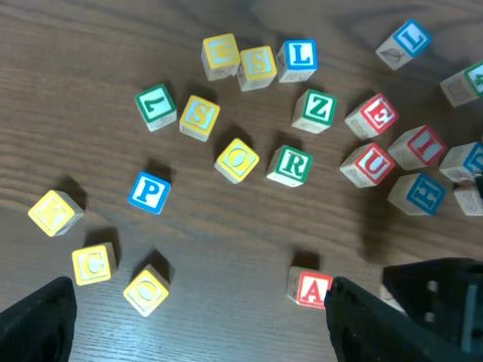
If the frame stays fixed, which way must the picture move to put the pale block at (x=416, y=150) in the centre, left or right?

Left.

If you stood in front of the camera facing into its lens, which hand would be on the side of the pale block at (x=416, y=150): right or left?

Left.

